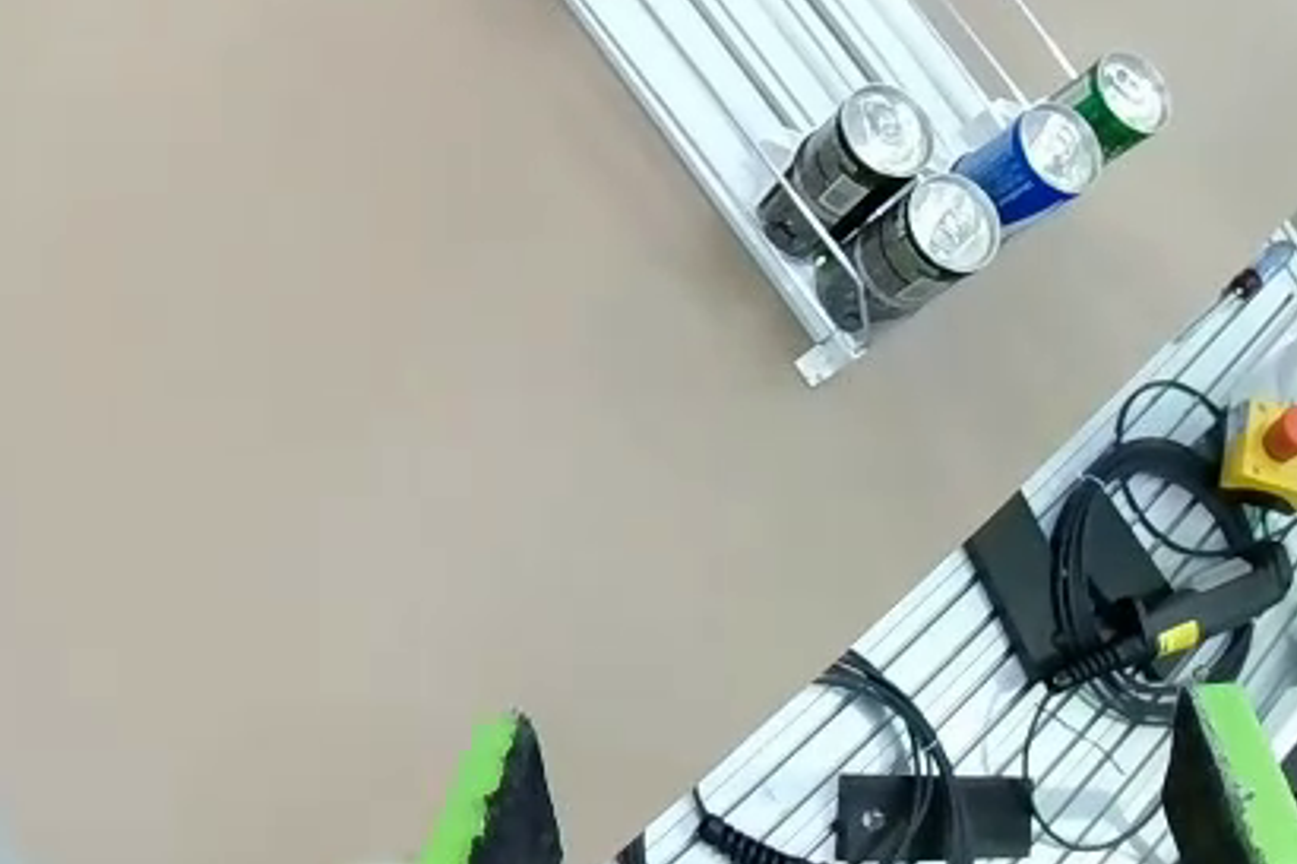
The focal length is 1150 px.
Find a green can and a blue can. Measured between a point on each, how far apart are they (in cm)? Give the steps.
Green can: at (1124, 96), depth ~ 59.4 cm
Blue can: at (1045, 159), depth ~ 56.0 cm
Offset in the image plane ~ 7.1 cm
Depth offset = 59.4 - 56.0 = 3.4 cm
Total distance = sqrt(offset in the image plane**2 + depth offset**2) = sqrt(7.1**2 + 3.4**2) = 7.9 cm
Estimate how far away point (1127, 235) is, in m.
0.764
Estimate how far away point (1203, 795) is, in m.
0.118
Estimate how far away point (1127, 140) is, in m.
0.601
